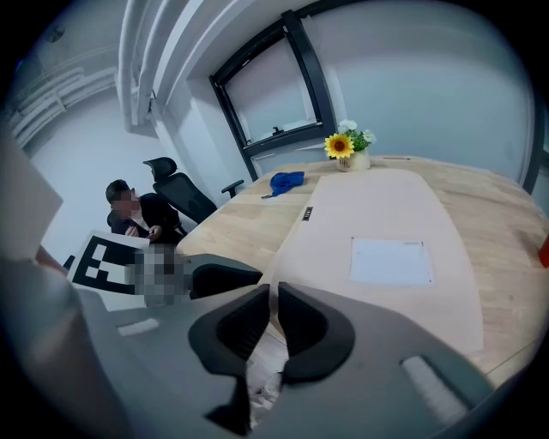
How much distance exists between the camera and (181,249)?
40.1 centimetres

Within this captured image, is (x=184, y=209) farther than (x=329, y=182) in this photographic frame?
Yes

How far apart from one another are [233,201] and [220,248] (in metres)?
0.307

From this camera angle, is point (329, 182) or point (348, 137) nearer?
point (329, 182)

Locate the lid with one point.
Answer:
[377,214]

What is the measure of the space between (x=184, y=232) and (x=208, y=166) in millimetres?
793

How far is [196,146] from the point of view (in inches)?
46.71

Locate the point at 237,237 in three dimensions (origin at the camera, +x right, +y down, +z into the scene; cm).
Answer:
(-10.5, 5.1, 34.8)

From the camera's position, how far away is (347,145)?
1.170 feet

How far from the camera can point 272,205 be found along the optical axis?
16.75 inches

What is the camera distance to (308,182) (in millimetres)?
477

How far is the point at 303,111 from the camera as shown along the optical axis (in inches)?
30.96

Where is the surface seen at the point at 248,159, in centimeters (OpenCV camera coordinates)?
(-28.9, -66.4, 131.5)

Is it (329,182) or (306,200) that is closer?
(329,182)

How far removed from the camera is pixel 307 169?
60.1 cm

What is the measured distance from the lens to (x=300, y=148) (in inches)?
39.09

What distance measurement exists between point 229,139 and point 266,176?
0.790 m

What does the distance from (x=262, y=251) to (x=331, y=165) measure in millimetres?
504
